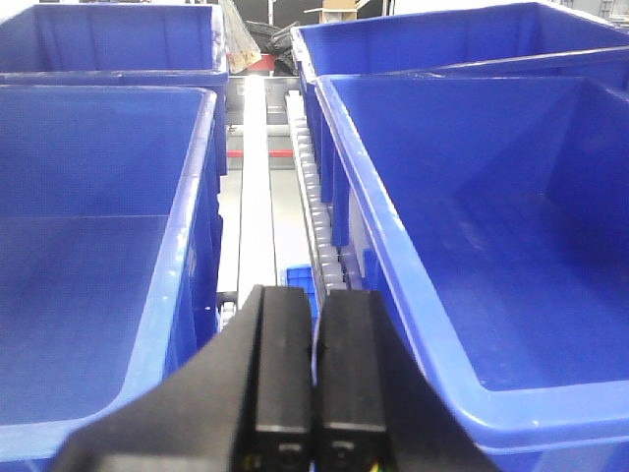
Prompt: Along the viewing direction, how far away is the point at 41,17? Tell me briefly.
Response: 94.3 cm.

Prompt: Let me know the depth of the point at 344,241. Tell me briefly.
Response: It's roughly 56.0 cm from the lens.

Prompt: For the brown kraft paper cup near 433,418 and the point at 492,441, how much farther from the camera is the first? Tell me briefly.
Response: This image doesn't seem to have a brown kraft paper cup in it.

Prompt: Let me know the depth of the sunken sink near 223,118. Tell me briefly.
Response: I don't see the sunken sink anywhere in the frame.

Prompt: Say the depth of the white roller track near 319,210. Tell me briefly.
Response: Estimated at 67.1 cm.

